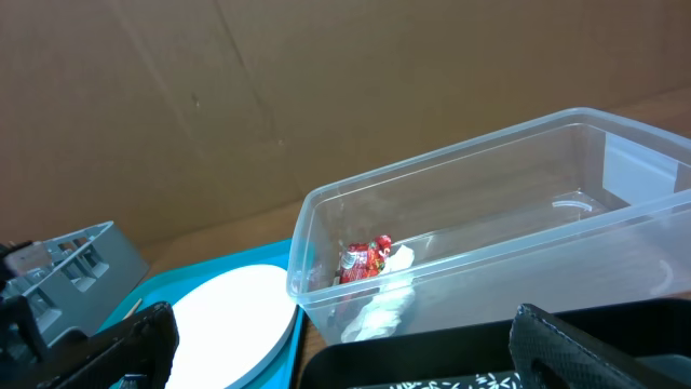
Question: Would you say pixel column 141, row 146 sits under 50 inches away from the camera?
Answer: Yes

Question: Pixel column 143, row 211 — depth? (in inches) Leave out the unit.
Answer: 26.8

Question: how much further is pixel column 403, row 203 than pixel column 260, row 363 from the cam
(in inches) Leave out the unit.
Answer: 4.2

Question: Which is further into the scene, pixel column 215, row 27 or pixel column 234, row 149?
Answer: pixel column 234, row 149

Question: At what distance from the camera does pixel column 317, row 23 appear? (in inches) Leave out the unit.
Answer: 20.8

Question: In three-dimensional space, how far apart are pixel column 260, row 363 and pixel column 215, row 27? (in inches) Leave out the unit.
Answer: 18.8

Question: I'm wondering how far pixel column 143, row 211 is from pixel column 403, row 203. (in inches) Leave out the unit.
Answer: 20.9

